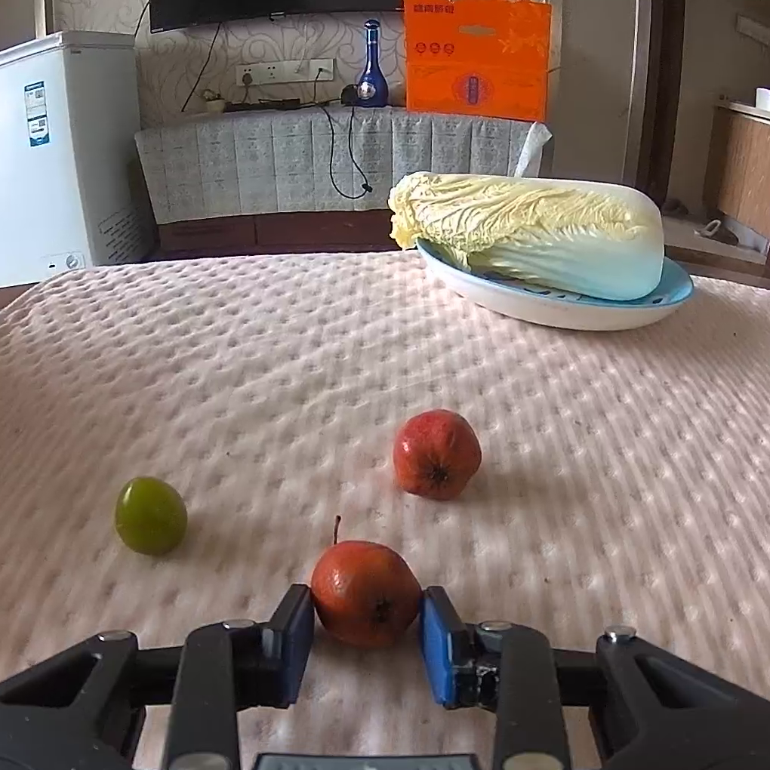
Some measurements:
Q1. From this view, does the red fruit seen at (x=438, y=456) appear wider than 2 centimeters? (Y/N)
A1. Y

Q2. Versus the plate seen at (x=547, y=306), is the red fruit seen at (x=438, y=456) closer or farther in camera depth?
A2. closer

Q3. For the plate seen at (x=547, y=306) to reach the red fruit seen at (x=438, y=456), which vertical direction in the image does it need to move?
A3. down

